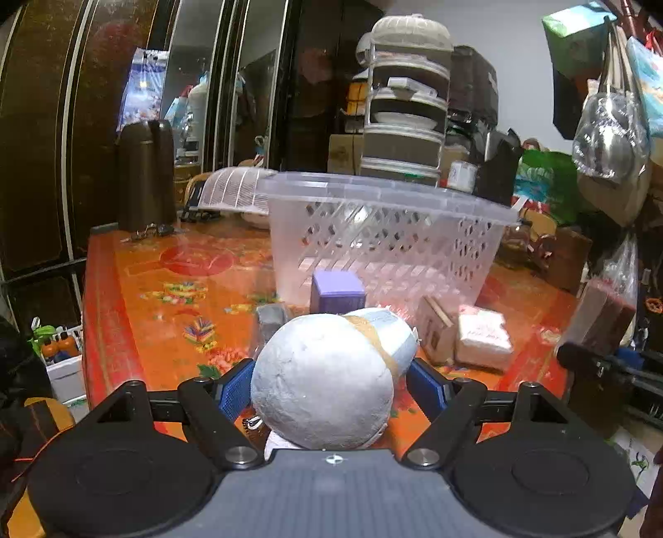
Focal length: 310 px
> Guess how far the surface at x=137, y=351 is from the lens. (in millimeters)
around 228 millimeters
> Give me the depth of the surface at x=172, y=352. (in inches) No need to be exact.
around 9 inches
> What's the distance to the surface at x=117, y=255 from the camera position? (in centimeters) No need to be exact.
around 44 centimeters
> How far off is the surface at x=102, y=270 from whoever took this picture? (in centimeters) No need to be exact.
around 38 centimeters
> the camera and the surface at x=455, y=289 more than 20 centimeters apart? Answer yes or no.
yes
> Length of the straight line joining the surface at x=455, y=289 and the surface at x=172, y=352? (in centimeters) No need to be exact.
around 30 centimeters
